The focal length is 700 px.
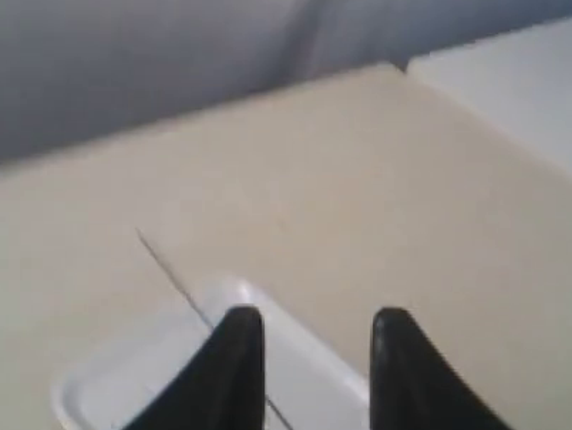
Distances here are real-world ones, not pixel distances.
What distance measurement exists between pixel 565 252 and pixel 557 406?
9.78 inches

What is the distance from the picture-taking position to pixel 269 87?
103.7cm

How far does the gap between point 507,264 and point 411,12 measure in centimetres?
59.4

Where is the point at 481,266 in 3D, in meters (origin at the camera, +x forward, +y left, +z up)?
(0.731, -0.205, -0.054)

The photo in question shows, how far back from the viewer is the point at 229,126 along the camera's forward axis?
0.81 meters

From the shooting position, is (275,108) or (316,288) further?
(275,108)

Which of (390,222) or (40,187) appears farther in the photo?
(390,222)

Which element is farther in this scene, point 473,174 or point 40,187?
point 473,174

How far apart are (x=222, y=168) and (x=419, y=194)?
0.768ft

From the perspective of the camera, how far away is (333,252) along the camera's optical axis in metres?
0.68

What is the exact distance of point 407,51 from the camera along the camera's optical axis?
126.2 cm

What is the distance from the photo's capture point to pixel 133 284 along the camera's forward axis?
0.58 metres

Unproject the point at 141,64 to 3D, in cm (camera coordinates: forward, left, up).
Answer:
(84.3, 17.4, 18.1)

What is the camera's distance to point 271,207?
2.319ft

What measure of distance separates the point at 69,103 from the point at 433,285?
455mm

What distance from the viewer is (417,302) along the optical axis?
2.158 ft

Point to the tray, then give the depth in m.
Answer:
[103, 395], 0.491 m

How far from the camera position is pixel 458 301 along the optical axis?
677mm
